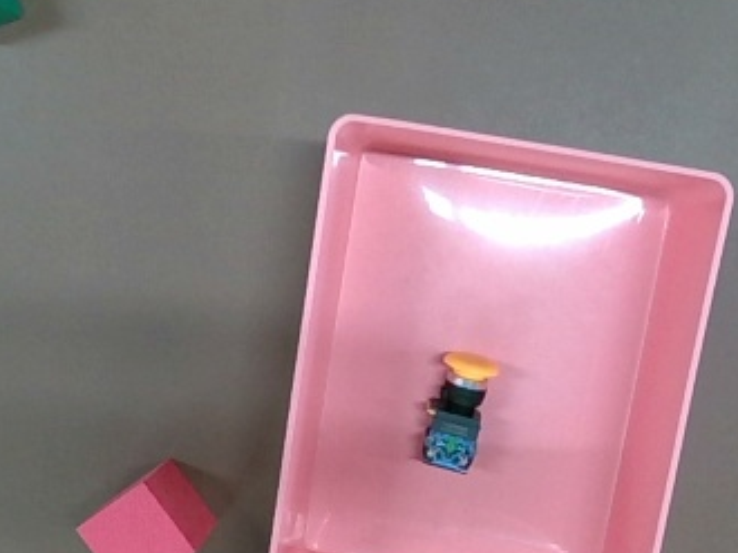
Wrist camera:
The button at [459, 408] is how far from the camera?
Approximately 58.8 centimetres.

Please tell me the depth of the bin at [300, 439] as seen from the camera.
Close to 56.5 centimetres.

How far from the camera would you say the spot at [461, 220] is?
I'd say 60.7 centimetres.

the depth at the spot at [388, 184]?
61.0 centimetres or so.

